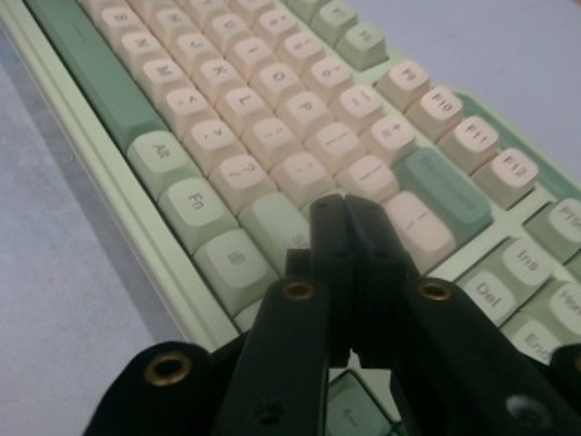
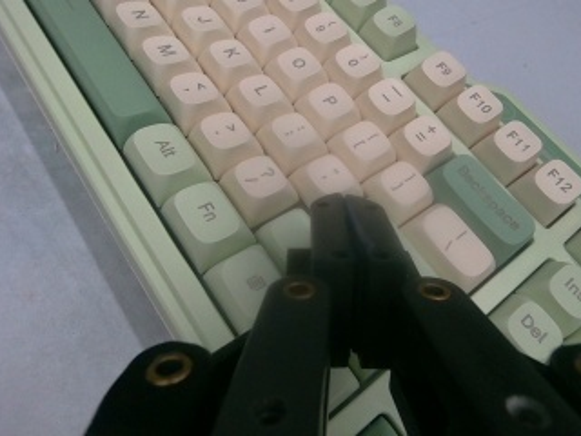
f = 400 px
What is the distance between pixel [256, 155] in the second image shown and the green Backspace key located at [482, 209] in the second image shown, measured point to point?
2.8 in.
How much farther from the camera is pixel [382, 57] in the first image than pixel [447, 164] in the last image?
2.0 in.
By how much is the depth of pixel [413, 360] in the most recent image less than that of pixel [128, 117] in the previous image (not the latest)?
2.9 in.
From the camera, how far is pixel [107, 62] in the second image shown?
5.0 in.
